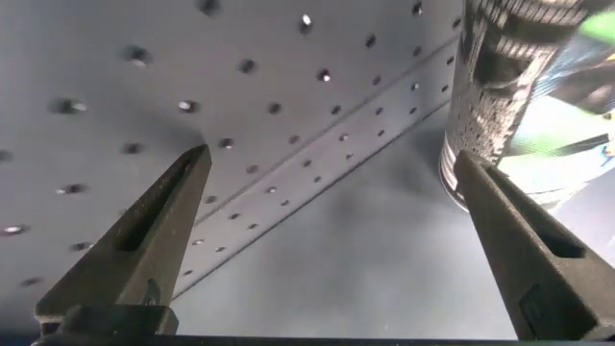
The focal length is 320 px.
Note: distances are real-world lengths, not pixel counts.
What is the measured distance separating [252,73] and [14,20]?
0.207 ft

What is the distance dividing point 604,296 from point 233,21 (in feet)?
0.384

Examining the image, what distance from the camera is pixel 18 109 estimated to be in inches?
3.27

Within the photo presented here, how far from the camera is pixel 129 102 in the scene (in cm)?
9.8

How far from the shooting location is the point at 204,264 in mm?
195

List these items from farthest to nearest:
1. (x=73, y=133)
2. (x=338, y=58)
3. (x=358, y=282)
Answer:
(x=358, y=282) → (x=338, y=58) → (x=73, y=133)

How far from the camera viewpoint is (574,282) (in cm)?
7.0

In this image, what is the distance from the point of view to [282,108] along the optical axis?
0.440 ft

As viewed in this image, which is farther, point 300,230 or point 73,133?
point 300,230

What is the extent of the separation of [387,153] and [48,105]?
0.575 ft

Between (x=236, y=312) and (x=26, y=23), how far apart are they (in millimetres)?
172

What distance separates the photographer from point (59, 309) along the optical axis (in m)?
0.064

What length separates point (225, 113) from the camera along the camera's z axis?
12.0 centimetres

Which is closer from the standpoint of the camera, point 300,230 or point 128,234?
point 128,234

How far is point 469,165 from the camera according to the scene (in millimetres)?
114

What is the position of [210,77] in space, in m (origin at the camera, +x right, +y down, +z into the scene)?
(-0.032, -0.034, 0.106)

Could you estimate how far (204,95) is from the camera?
0.361 ft

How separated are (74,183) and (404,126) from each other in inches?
6.92

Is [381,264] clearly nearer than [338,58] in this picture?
No

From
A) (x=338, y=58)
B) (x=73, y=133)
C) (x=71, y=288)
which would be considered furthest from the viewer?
(x=338, y=58)

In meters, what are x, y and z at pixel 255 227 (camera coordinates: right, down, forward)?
(-0.032, 0.031, 0.196)

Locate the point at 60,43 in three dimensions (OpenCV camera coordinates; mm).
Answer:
(-61, -33, 77)
